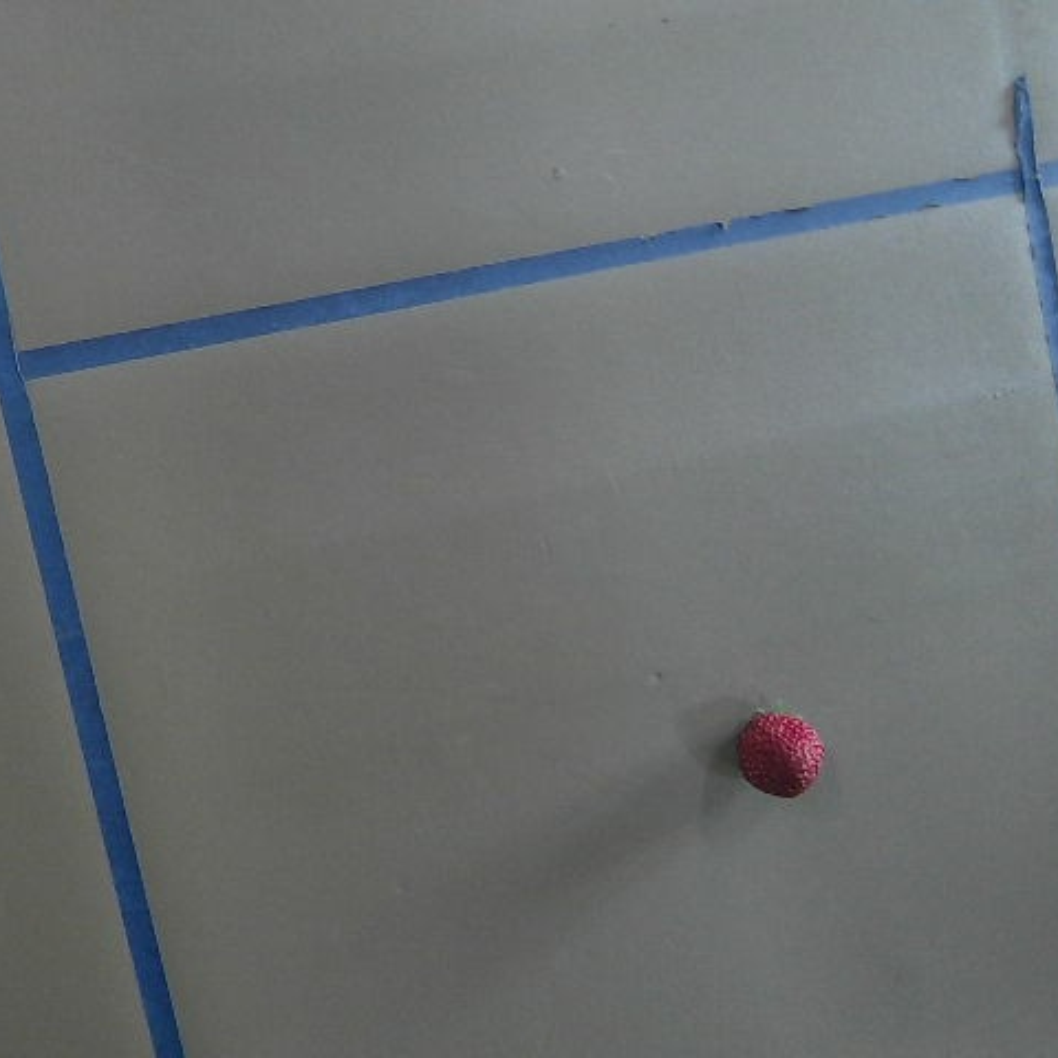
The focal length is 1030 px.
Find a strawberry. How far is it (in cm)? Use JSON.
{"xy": [781, 754], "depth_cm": 36.6}
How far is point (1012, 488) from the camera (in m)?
0.41
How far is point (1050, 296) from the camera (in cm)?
40.8
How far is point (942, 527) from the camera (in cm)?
40.4
